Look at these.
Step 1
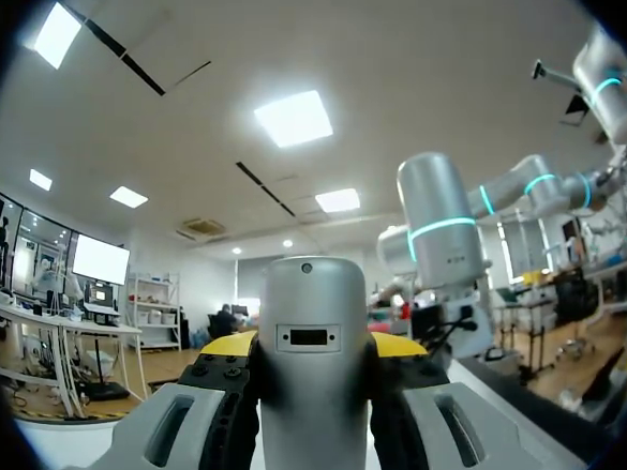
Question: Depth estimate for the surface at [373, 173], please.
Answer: 9.6 feet.

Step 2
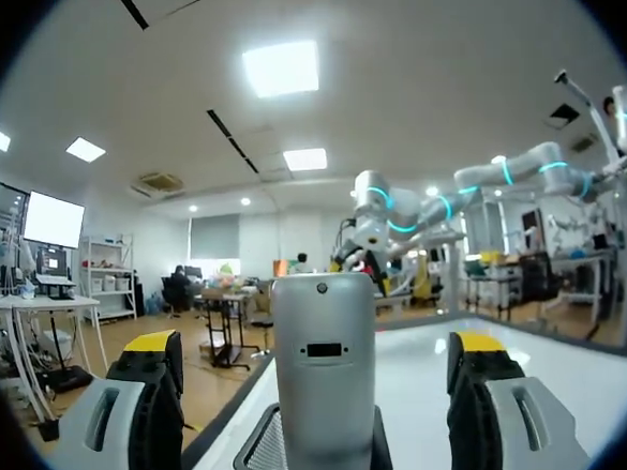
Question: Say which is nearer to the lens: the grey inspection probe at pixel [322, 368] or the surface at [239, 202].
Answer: The grey inspection probe at pixel [322, 368].

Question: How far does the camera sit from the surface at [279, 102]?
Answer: 6.8 feet.

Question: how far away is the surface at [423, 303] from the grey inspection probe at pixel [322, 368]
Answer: 16.2 feet.

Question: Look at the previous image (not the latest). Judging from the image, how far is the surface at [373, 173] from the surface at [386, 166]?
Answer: 0.7 feet.

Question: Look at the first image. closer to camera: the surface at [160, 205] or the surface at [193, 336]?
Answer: The surface at [160, 205].

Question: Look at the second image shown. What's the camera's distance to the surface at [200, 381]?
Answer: 4.9 feet.

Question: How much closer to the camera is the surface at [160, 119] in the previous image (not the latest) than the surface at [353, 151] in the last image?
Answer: 4.9 feet.

